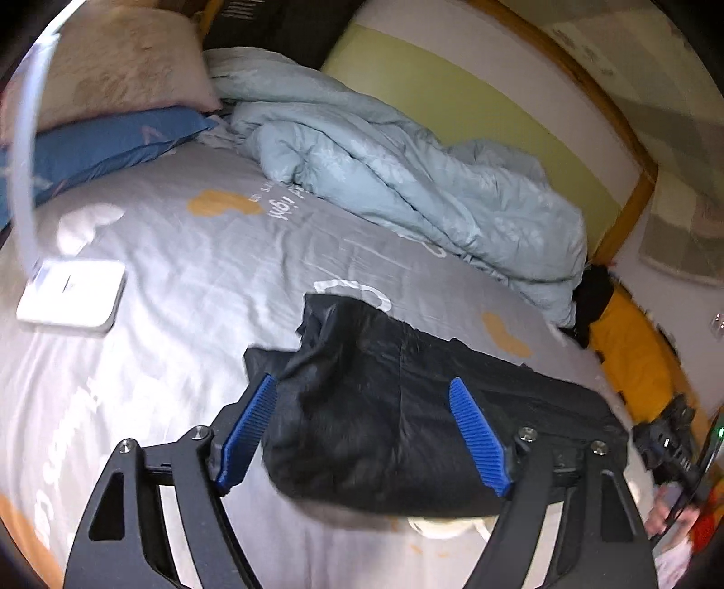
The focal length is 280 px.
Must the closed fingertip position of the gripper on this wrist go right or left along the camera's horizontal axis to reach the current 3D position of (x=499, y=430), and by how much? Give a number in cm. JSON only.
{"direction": "right", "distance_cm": 4.4}

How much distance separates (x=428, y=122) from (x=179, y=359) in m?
0.982

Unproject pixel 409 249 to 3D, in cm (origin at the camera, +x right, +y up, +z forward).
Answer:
(10.7, 11.7, 59.7)

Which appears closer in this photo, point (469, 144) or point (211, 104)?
point (211, 104)

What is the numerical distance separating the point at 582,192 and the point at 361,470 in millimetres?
1332

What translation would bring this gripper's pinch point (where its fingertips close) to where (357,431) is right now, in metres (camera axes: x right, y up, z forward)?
(-0.002, -0.046, 0.033)

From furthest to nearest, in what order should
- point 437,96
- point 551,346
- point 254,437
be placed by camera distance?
point 437,96 → point 551,346 → point 254,437

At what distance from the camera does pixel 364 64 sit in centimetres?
68.8

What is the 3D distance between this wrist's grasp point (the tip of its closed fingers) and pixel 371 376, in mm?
78

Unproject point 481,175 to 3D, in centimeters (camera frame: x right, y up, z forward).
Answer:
(32.4, 34.2, 64.1)

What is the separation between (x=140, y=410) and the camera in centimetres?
15.2

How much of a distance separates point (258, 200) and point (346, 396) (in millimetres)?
420

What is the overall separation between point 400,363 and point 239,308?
17.5cm

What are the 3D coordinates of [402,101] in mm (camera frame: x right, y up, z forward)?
(143, 686, 762)

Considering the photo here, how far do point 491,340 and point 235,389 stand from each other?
0.433 metres

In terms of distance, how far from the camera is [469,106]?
745 millimetres

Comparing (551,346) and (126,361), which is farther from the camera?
(551,346)

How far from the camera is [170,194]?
1.207 feet

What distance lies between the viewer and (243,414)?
0.262ft

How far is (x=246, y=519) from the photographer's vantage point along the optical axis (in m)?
0.136

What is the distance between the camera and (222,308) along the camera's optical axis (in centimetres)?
26.4

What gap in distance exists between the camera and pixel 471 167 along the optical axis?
64.8cm

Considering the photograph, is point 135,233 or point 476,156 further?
point 476,156

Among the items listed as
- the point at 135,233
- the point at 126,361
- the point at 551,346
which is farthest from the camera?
the point at 551,346

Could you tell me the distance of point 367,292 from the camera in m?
0.422

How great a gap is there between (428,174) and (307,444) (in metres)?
0.701

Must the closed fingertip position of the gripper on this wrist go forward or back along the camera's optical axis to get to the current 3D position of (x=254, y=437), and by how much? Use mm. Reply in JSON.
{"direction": "back", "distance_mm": 48}
